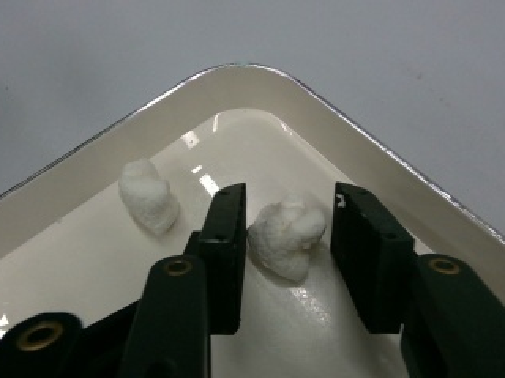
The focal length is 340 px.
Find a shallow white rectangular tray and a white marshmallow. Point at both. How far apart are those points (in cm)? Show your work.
Shallow white rectangular tray: pixel (49, 252), depth ≈ 12.0 cm
White marshmallow: pixel (149, 200), depth ≈ 10.4 cm
Offset across the image ≈ 4.5 cm
Depth offset = 12.0 − 10.4 = 1.6 cm
Straight-line distance = √(offset across the image² + depth offset²) = √(4.5² + 1.6²) = 4.8 cm
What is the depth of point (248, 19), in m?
0.176
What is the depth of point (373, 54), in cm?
15.5
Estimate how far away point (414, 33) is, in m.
0.159
